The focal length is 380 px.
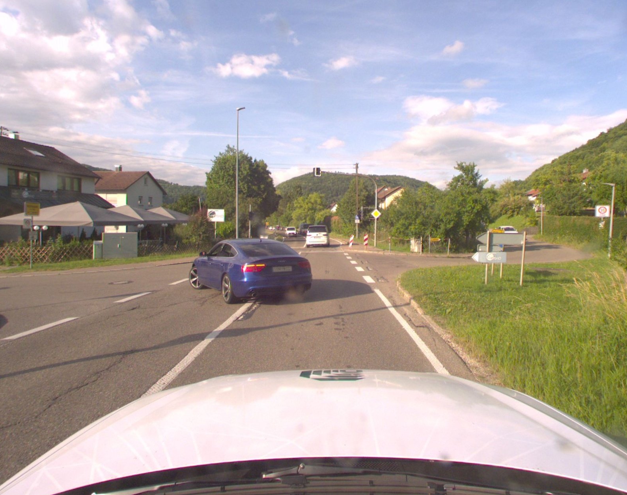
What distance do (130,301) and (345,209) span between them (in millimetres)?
45602

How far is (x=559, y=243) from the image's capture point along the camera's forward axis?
35.6 m

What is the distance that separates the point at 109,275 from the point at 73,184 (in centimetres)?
2740

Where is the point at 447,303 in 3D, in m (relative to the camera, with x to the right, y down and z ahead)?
(2.65, 1.08, 7.49)

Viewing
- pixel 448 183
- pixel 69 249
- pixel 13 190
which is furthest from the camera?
pixel 13 190

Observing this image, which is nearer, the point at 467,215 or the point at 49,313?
the point at 49,313

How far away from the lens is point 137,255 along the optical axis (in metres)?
23.7

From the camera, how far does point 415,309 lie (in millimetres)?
7374

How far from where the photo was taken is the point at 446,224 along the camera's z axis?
26.1 meters

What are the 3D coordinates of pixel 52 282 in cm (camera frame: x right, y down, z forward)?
(-941, 123, 1429)

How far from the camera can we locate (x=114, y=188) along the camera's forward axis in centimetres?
4857

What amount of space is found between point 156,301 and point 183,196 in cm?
4371

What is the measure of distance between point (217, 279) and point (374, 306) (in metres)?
3.75

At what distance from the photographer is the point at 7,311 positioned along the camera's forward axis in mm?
8882

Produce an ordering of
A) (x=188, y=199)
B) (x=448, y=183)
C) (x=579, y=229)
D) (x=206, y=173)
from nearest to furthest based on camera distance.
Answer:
(x=448, y=183), (x=579, y=229), (x=188, y=199), (x=206, y=173)

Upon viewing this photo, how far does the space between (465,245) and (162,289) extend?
2228cm

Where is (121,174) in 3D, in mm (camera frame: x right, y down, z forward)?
(-26016, -9963, 52540)

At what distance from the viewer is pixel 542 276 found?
13.1 metres

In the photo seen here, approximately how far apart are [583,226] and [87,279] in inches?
1437

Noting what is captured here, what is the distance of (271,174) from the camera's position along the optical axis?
72789 millimetres

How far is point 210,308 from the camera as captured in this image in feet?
25.5

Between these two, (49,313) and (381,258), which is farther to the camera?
(381,258)

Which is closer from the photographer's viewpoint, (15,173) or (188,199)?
(15,173)
